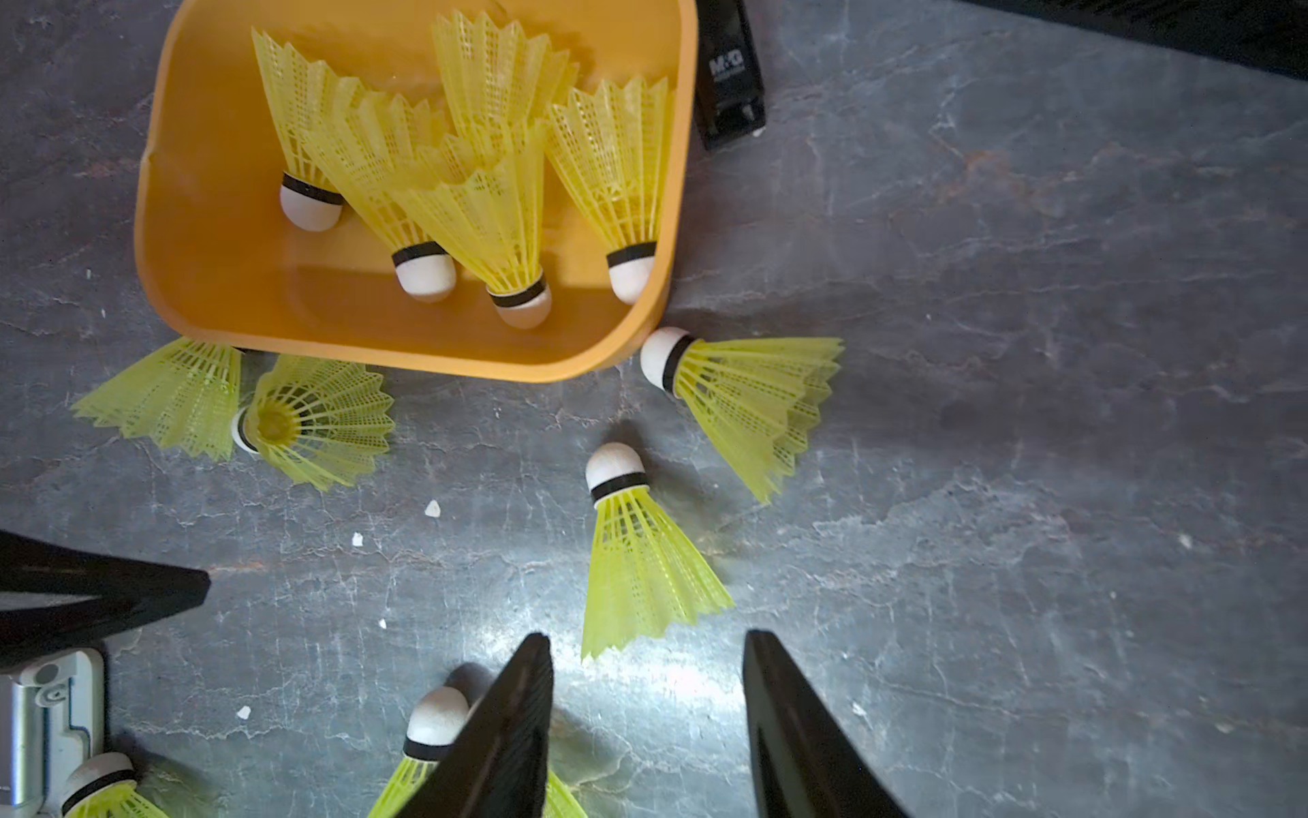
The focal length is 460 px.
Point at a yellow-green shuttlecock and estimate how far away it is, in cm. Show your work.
Pixel: (170, 399)
Edges: (150, 437), (169, 343)
Size in the image = √((169 - 150)² + (437 - 343)²) = 96 px
Physical size ≈ 4.8 cm
Depth = focal length × physical size / size in the image = 460 × 4.8 / 96 = 23.0 cm
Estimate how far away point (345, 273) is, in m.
0.256
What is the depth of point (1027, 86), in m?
0.196
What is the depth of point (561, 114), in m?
0.178
